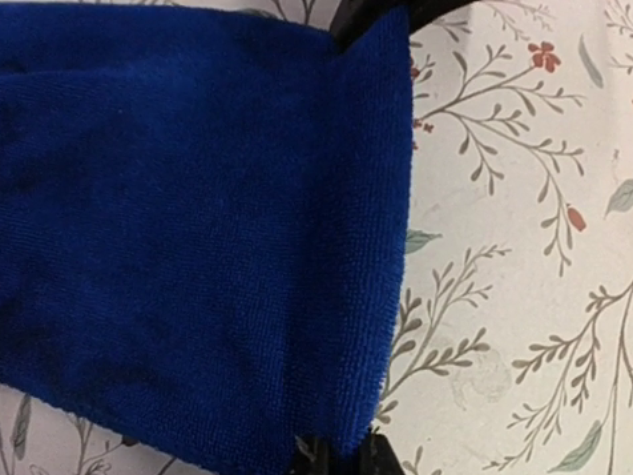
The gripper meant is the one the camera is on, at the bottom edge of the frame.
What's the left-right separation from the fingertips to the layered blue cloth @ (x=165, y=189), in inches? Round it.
Seen from the wrist camera, the layered blue cloth @ (x=165, y=189) is offset from the fingertips by 2 in to the left.

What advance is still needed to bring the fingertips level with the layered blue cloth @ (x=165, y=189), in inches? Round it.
Projected onto the approach axis, the distance from the fingertips to the layered blue cloth @ (x=165, y=189) comes to 2 in.

